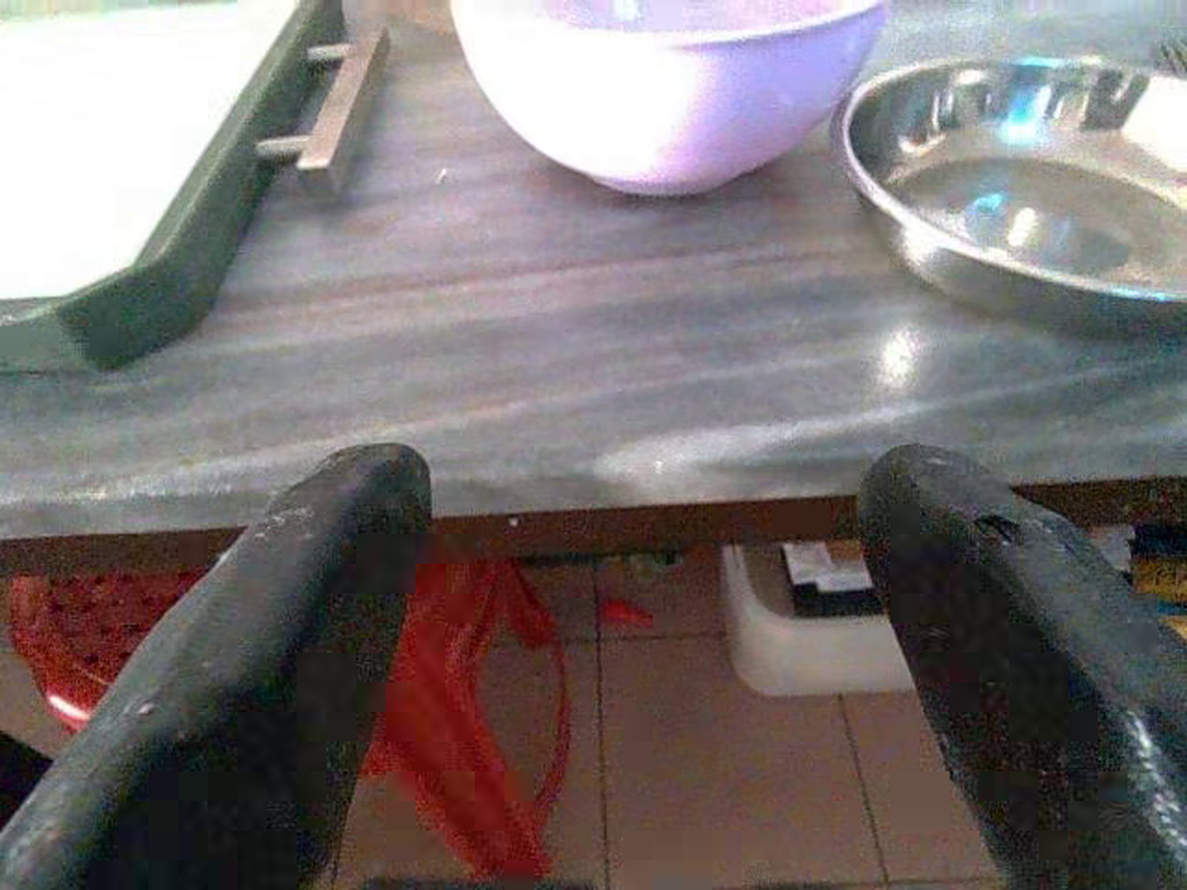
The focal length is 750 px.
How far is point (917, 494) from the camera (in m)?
0.09
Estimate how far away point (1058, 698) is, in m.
0.06
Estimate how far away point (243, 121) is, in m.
0.26
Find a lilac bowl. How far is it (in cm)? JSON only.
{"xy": [666, 82], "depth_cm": 19.3}
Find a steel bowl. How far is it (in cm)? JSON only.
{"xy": [1022, 188], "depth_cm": 23.9}
